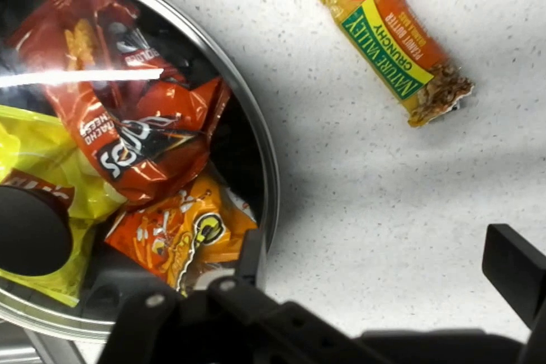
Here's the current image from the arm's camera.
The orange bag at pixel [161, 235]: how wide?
About 5.9cm.
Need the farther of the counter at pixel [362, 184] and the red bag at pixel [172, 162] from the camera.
It's the counter.
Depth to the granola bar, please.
Roughly 26.0cm.
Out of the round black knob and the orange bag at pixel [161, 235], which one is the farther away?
I'd go with the orange bag.
